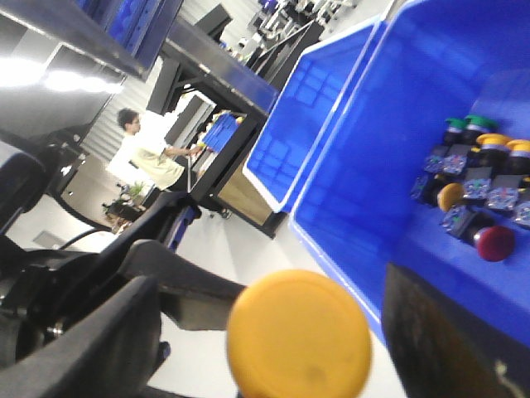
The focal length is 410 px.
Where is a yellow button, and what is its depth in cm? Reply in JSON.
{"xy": [299, 333], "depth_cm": 10.4}
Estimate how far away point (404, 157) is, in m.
0.56
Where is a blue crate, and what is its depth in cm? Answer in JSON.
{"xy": [306, 112], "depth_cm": 99.7}
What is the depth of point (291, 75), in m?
0.97
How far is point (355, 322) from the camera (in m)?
0.11
